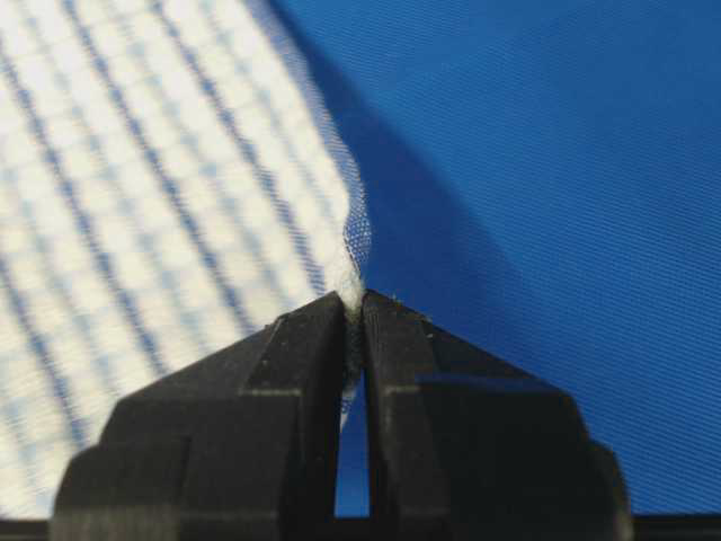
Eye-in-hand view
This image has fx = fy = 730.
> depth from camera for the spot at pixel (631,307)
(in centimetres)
20.2cm
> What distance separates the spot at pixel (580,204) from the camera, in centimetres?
21.3cm
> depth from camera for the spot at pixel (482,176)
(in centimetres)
21.7cm
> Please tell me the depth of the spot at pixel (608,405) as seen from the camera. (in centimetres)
19.2cm
